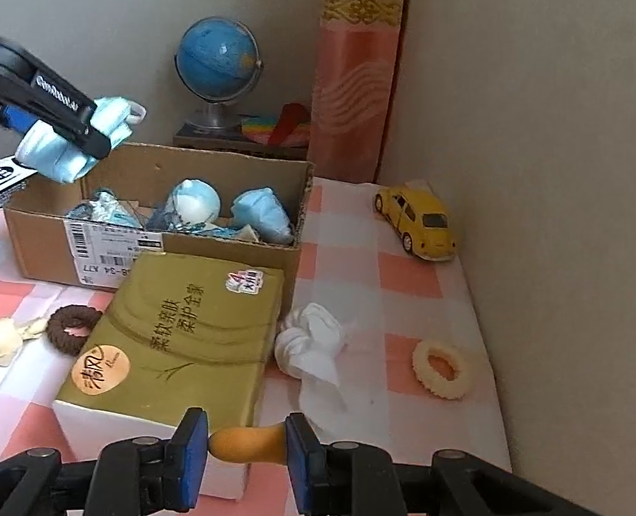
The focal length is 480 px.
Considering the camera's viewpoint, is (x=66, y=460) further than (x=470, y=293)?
No

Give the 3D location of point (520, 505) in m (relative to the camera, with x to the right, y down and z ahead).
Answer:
(0.038, 0.042, 0.072)

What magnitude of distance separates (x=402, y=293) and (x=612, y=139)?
0.713 feet

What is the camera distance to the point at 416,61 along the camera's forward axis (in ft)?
2.428

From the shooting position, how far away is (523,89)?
350mm

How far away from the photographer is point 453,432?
0.934ft

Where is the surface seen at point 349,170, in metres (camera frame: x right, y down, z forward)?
(0.065, -0.177, 0.966)

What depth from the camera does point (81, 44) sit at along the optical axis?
1.165m

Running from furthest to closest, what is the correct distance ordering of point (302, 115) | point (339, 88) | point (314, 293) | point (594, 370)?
point (302, 115) > point (339, 88) > point (314, 293) > point (594, 370)

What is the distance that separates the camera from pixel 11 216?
0.305m

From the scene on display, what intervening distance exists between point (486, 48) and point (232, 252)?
32.8 centimetres

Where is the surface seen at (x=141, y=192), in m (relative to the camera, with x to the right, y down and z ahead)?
(-0.167, -0.066, 0.439)

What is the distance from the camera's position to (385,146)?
960 mm

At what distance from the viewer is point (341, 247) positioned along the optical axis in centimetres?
44.1

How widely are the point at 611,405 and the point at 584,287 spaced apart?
0.071 meters

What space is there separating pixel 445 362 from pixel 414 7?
674 mm

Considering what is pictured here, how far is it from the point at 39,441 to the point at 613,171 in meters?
0.360

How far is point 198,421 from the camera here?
0.116 m

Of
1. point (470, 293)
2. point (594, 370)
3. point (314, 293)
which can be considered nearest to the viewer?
point (594, 370)

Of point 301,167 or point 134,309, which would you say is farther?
point 301,167

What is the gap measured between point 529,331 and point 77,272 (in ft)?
1.084

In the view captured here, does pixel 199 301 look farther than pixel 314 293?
No

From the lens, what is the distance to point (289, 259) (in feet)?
1.036
